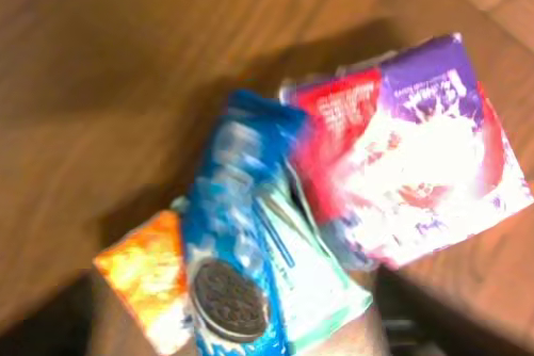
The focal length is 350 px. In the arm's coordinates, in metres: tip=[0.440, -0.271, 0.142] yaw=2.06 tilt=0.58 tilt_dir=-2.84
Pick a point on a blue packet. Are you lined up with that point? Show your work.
Blue packet: pixel (229, 268)
Going straight down, the gripper lands at: (204, 256)
Error right in the image ≈ 0.014 m
Error up in the image ≈ -0.005 m
Image right, in the arm's axes = (cos(yaw), sin(yaw)) = (cos(2.06), sin(2.06)) = (-0.470, 0.883)
Image up, in the arm's axes = (-sin(yaw), cos(yaw)) = (-0.883, -0.470)
Move = error right · image right + error up · image up = 0.014 · (-0.470, 0.883) + (-0.005) · (-0.883, -0.470) = (-0.002, 0.015) m
New position = tip + move = (0.440, -0.271) + (-0.002, 0.015) = (0.438, -0.256) m
Length of the move = √((-0.002)² + 0.015²) = 0.015 m
Lined up (within 0.02 m)? 0.015 < 0.02, so yes
